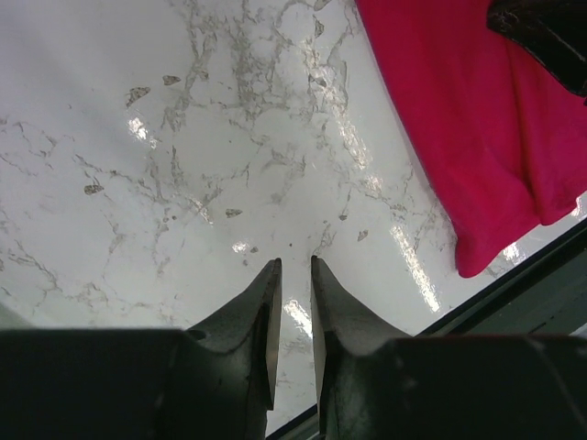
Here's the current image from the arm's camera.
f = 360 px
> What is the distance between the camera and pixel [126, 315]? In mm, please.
It's about 253 millimeters away.
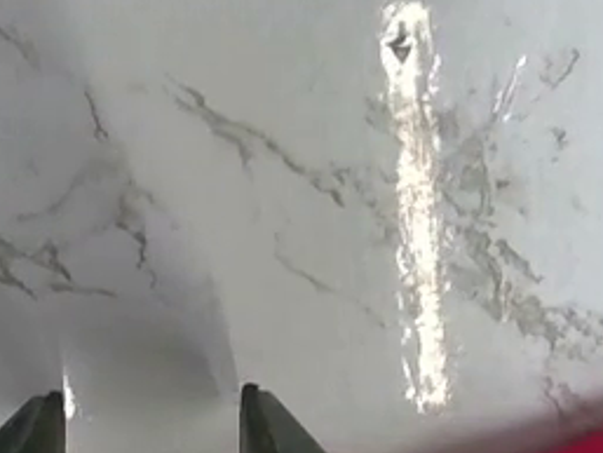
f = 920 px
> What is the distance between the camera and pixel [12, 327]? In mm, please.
It's about 141 millimeters away.
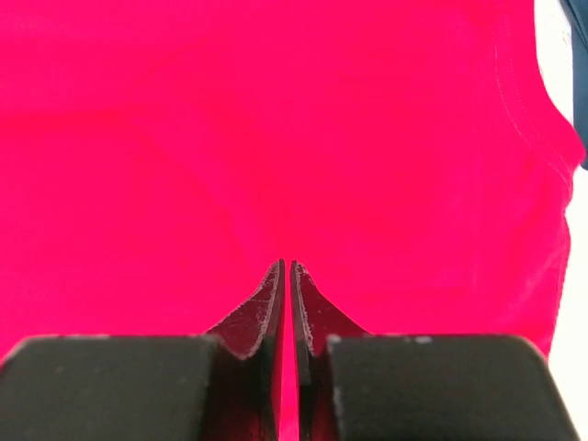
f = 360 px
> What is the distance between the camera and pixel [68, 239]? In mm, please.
It's about 185 millimeters away.
